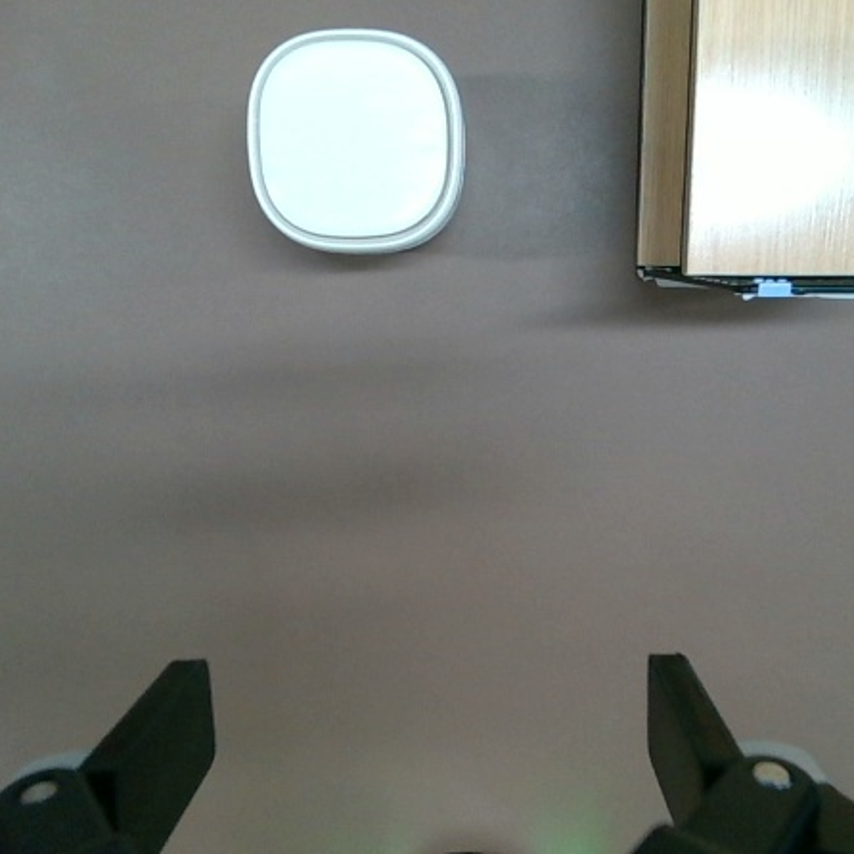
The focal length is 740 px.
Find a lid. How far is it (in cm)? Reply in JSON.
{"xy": [357, 136], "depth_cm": 45.4}
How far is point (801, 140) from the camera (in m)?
0.412
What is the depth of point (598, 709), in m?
0.667
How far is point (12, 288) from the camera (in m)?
0.597
